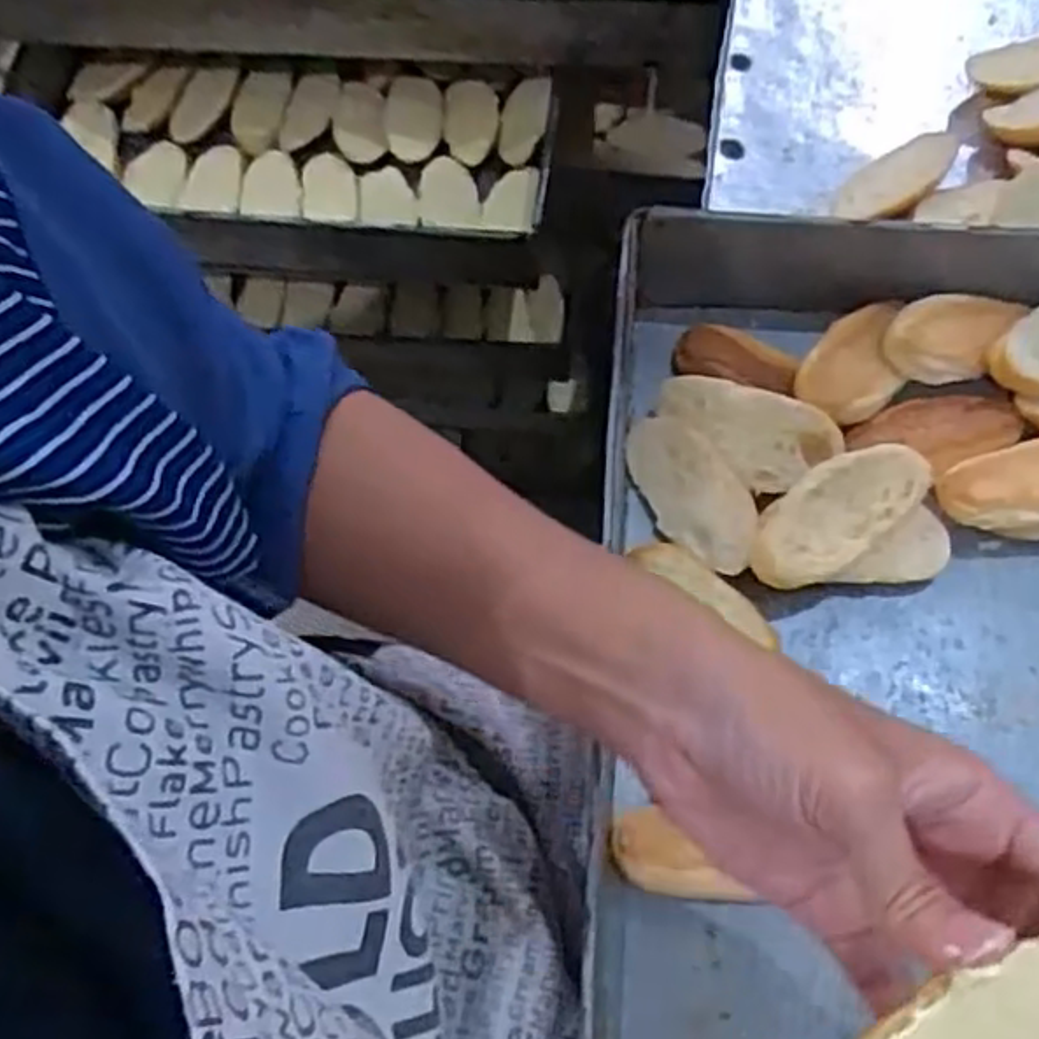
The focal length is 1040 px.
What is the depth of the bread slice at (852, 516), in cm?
45.7
